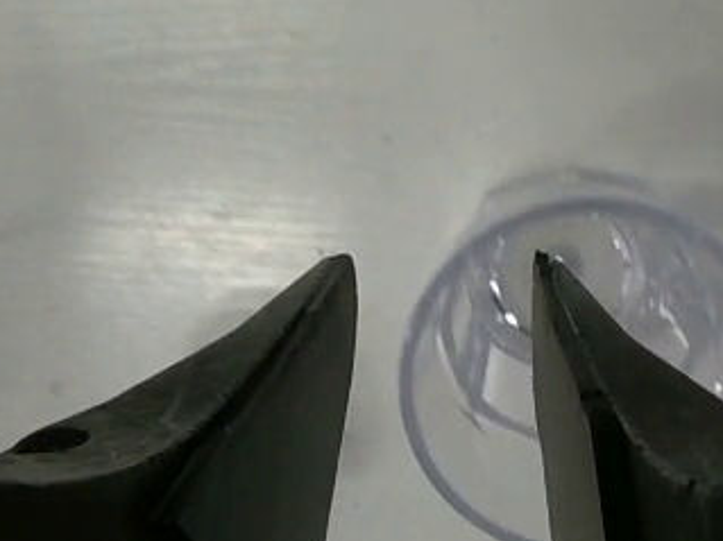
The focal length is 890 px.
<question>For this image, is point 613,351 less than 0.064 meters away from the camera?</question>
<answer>nope</answer>
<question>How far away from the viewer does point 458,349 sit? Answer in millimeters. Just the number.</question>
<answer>289</answer>
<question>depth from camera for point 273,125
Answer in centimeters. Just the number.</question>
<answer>27.6</answer>
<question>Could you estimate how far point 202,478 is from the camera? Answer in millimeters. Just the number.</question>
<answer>75</answer>
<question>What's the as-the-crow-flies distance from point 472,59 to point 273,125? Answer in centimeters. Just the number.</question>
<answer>6.5</answer>
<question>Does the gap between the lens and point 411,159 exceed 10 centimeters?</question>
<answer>yep</answer>
